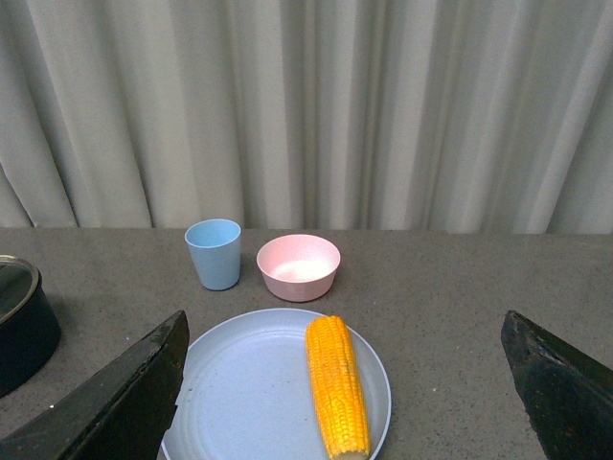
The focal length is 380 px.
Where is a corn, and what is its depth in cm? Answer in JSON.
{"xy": [332, 366], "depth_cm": 36.7}
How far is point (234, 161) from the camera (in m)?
0.662
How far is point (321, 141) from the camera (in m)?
0.661
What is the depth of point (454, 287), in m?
0.549
